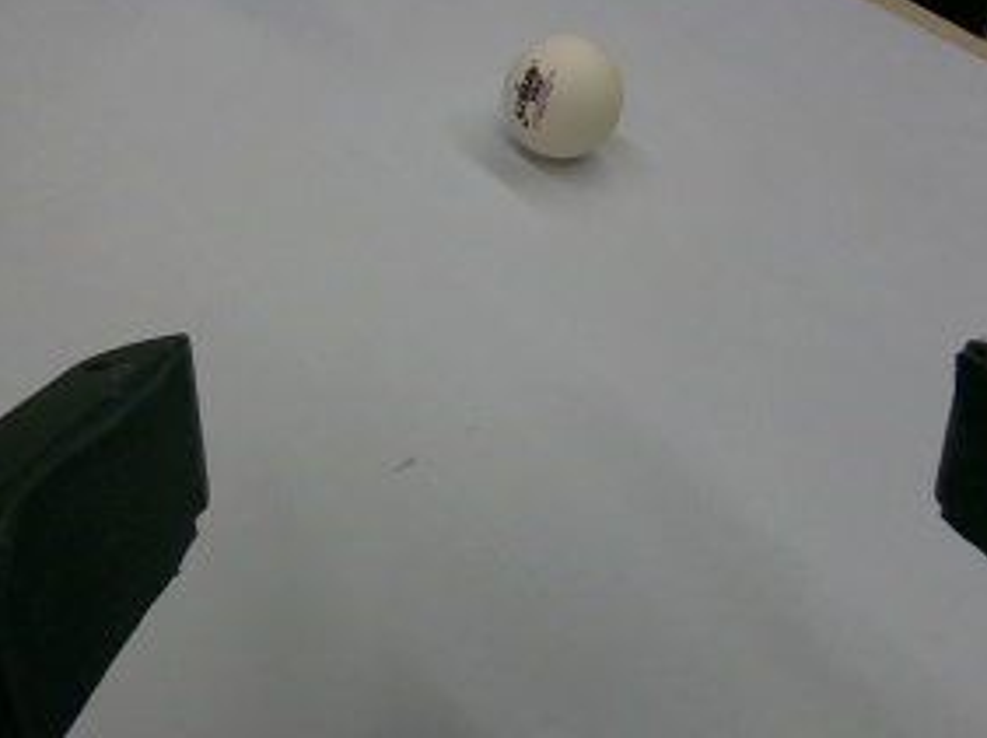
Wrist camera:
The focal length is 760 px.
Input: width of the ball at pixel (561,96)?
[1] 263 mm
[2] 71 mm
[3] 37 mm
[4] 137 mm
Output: 3
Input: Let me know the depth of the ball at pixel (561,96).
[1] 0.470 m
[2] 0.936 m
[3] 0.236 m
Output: 3
